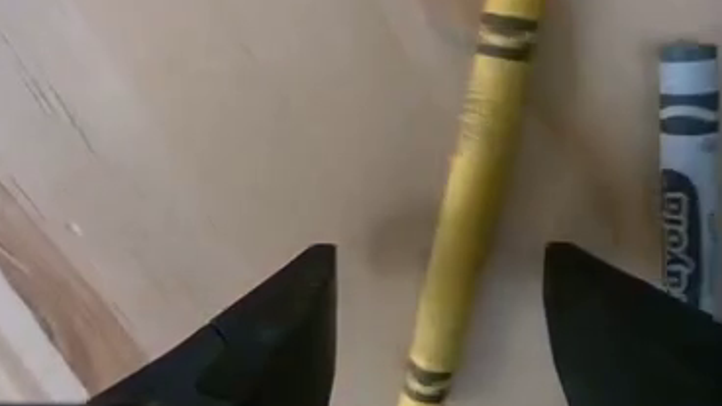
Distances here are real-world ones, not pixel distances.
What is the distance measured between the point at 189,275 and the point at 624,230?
79 mm

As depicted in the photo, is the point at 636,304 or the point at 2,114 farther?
the point at 2,114

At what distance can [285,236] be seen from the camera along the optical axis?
116mm

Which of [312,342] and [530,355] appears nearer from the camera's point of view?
[312,342]

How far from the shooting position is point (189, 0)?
0.107 meters

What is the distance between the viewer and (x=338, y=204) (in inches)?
4.46

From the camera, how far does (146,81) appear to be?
0.365 feet

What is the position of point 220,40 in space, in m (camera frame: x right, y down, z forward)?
(-0.024, -0.028, 0.108)

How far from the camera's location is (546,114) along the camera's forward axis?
0.344ft

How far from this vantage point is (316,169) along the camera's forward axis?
112 mm

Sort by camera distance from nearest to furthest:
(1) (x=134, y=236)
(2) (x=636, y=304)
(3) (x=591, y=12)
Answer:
(2) (x=636, y=304)
(3) (x=591, y=12)
(1) (x=134, y=236)

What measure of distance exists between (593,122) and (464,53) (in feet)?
0.081

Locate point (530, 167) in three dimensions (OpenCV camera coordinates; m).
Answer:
(0.029, -0.006, 0.108)

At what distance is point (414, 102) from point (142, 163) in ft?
0.164

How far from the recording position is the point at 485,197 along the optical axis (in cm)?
10.5

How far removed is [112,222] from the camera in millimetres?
119

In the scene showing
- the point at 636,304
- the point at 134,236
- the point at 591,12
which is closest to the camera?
the point at 636,304

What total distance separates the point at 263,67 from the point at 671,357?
0.076m

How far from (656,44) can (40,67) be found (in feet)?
0.346

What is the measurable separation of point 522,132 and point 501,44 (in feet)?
0.054

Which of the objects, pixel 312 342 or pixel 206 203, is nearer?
pixel 312 342

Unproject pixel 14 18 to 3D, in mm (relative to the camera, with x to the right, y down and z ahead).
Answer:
(-60, -32, 111)

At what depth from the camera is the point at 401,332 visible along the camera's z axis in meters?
0.119
